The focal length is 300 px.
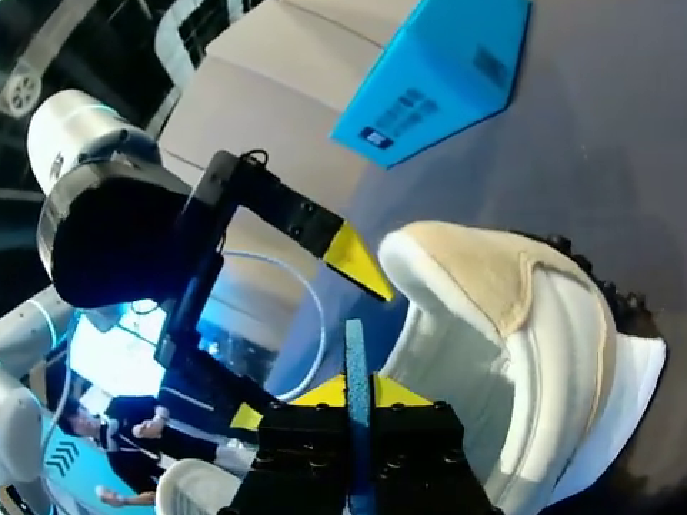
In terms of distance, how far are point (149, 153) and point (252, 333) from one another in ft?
6.429

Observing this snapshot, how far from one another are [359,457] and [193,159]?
193.5 centimetres

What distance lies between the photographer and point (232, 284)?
1821mm

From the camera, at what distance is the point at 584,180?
0.489 feet

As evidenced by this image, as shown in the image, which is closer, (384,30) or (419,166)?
(419,166)

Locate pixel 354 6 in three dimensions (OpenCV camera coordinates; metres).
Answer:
(0.047, -1.827, 1.618)

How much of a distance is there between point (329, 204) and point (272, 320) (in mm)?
852

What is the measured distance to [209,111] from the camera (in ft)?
5.070

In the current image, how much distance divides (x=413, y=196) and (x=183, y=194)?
34.1cm

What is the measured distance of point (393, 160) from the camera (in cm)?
55.6

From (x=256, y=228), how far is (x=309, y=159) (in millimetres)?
529

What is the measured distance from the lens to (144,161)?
0.535 feet

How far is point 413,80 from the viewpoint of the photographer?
31.0 cm

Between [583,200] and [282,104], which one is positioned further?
[282,104]

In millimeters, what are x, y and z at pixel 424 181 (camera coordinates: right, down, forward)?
(114, -107, 404)

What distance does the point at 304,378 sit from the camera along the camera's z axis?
510 millimetres

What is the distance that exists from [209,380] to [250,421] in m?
0.034

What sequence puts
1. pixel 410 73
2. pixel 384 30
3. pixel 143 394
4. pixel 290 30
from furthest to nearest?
pixel 384 30 > pixel 290 30 > pixel 143 394 > pixel 410 73

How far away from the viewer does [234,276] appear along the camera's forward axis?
180.7 centimetres

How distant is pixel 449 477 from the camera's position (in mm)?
58

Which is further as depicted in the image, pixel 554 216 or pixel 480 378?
pixel 554 216

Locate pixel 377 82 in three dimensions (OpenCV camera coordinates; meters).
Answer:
(0.042, -0.230, 0.344)

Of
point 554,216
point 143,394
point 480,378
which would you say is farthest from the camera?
point 143,394
